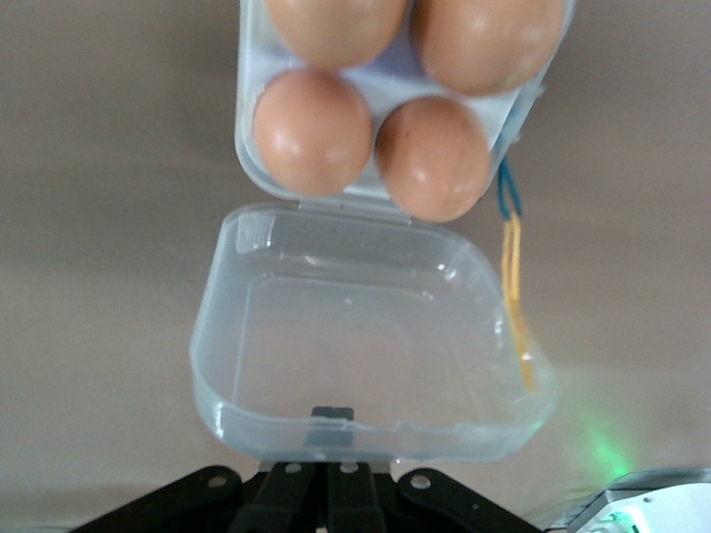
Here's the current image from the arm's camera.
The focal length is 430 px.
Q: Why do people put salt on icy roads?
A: Salt lowers the freezing point of water, which helps the ice melt.
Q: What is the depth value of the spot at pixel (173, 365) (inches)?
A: 11.9
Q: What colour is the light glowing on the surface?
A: Green
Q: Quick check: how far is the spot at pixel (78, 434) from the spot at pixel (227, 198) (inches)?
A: 11.1
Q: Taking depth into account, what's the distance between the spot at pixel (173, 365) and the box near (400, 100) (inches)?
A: 9.6
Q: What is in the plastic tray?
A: Brown eggs
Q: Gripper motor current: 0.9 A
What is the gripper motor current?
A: 0.9 A
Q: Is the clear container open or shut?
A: The clear container is open.
